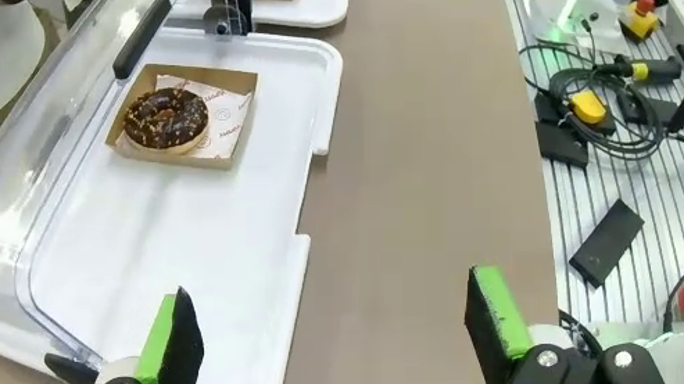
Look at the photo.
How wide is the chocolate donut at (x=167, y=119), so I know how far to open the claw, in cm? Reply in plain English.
It measures about 9.0 cm.
